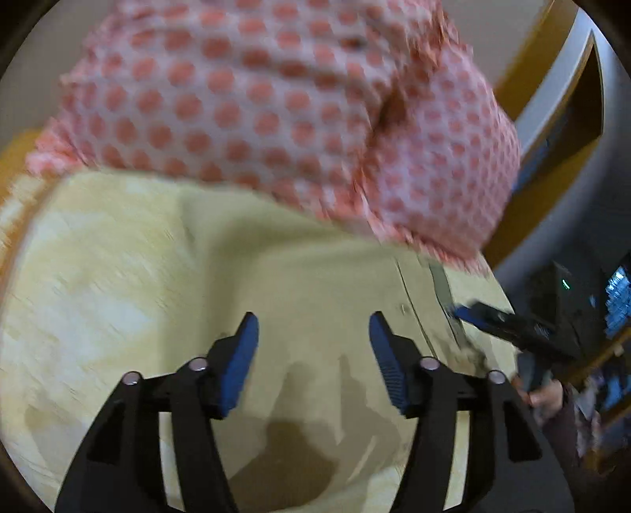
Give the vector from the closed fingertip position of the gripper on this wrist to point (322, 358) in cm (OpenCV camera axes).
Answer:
(0.7, 4.5, 5.5)

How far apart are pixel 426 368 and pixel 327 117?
29.1 cm

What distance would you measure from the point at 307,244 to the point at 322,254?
0.066 ft

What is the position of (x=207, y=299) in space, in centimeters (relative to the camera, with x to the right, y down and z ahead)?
(-8.3, 3.1, 17.3)

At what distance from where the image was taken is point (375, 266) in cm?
30.6

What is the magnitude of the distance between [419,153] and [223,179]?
31.6 cm

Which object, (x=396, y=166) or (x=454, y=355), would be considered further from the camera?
(x=396, y=166)

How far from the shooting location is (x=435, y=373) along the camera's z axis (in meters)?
0.071

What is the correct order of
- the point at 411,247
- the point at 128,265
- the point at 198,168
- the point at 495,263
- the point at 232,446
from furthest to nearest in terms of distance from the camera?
1. the point at 495,263
2. the point at 411,247
3. the point at 198,168
4. the point at 128,265
5. the point at 232,446

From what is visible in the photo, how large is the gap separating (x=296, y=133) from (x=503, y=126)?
0.438m

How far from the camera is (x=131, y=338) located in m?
0.124

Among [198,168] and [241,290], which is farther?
[198,168]

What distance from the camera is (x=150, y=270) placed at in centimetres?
16.4

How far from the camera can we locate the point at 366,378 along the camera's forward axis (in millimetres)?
193

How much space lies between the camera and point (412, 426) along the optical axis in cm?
18.0

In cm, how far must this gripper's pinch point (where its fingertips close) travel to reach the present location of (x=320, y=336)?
7.6

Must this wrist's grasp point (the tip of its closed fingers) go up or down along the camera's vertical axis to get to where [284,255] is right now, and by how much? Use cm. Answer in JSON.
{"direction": "up", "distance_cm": 3.9}

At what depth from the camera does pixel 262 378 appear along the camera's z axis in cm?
15.3

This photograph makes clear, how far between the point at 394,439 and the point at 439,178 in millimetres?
390

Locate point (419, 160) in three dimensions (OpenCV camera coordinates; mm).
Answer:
(179, -169, 364)

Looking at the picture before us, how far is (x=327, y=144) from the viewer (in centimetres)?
28.8

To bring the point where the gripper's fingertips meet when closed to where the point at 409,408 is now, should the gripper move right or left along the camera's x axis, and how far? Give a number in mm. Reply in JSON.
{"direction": "right", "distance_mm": 32}

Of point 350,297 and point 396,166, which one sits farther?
point 396,166

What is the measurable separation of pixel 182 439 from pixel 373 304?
0.790 ft

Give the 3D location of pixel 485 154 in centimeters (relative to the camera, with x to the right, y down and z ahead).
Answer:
(32.6, -20.0, 34.5)

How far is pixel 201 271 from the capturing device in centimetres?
18.7

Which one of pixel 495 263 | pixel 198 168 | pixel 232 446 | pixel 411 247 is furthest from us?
pixel 495 263
